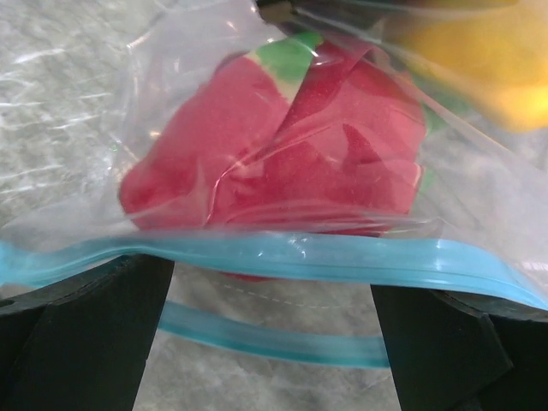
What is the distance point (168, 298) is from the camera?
18.4cm

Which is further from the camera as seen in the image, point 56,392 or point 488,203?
point 488,203

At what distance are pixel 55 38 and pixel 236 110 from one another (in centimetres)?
12.5

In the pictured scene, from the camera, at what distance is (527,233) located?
0.646ft

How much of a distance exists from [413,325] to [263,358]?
0.112 metres

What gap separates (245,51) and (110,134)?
0.090 meters

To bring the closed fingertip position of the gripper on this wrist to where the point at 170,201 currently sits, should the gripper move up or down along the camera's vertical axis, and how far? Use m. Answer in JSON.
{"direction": "up", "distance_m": 0.019}

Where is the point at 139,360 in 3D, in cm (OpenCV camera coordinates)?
(-4.9, 5.4, 11.6)

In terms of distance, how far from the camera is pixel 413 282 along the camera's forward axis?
0.097m

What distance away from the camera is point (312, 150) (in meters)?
0.157

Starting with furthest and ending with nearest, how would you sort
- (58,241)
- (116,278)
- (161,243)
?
(58,241)
(161,243)
(116,278)

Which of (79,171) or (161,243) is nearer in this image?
(161,243)

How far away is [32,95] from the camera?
188mm

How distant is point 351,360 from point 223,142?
137mm

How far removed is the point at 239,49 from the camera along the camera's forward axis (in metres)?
0.195

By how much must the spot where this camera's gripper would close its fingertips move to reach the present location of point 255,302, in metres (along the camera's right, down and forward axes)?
(-0.009, 0.036, 0.038)

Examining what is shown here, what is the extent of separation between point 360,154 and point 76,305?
12.9 centimetres

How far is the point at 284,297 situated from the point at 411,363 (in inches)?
3.79

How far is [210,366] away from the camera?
7.22 inches

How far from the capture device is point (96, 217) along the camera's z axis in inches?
7.29

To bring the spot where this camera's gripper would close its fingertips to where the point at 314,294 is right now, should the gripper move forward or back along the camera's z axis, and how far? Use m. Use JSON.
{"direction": "forward", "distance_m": 0.039}

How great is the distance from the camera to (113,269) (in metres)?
0.103

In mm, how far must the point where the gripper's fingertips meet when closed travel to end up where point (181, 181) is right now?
48

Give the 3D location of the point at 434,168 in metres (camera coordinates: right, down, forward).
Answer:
(0.090, -0.021, 0.197)

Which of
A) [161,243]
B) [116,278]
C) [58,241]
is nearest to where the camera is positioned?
[116,278]

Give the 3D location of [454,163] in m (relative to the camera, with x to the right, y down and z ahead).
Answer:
(0.102, -0.024, 0.197)

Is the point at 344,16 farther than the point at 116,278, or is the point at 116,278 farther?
the point at 344,16
